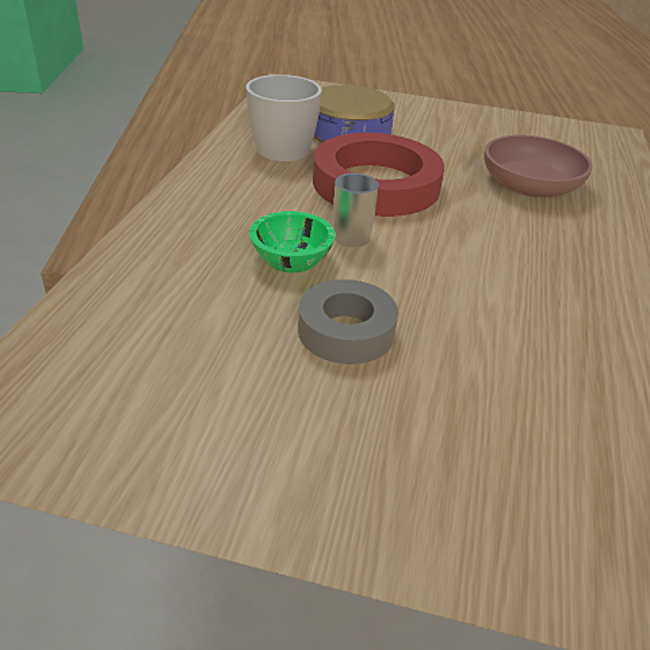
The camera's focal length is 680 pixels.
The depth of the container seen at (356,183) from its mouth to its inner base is 4.3 centimeters.
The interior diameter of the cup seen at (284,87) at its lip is 6.1 centimeters.
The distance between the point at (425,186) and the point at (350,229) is 9.0 centimeters.
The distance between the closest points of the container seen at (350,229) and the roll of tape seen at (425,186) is 2.3 centimeters.
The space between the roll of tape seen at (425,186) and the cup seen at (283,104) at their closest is 1.8 centimeters.
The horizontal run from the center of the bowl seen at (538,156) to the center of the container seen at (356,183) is 20.1 centimeters.
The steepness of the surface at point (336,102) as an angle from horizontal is 0 deg.
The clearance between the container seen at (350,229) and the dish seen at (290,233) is 0.9 centimeters.
